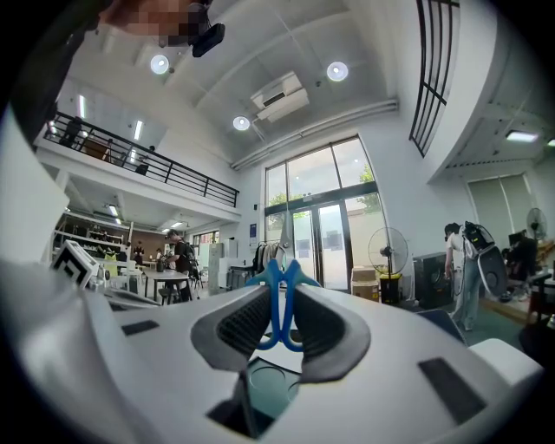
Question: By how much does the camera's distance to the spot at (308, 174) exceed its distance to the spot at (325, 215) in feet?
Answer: approximately 1.9 feet

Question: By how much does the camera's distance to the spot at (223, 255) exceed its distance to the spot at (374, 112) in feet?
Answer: approximately 5.5 feet

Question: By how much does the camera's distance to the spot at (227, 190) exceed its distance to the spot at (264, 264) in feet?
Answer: approximately 4.5 feet

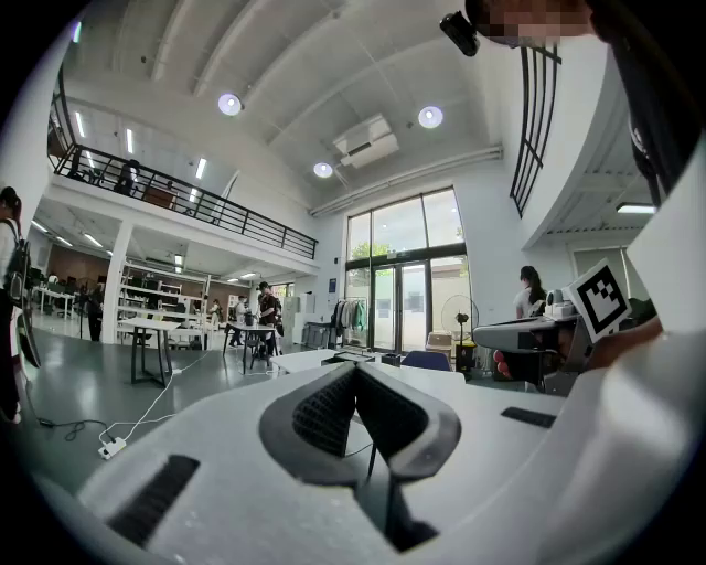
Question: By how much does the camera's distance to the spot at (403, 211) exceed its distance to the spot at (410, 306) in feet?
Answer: approximately 2.1 feet

